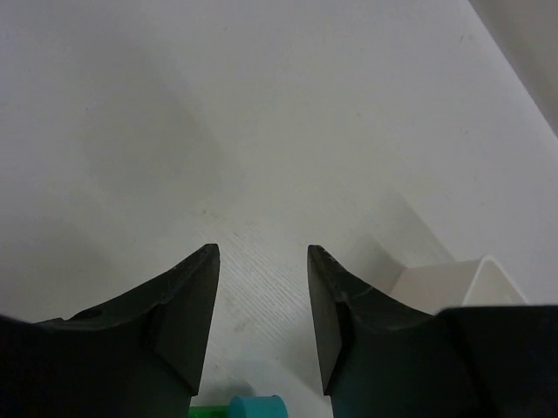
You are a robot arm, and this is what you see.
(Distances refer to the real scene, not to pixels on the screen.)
The distance of the point at (434, 295) from the point at (309, 160) is about 16 cm.
The point at (434, 295) is at a depth of 28 cm.
From the lens, the point at (84, 111) is about 24 cm away.
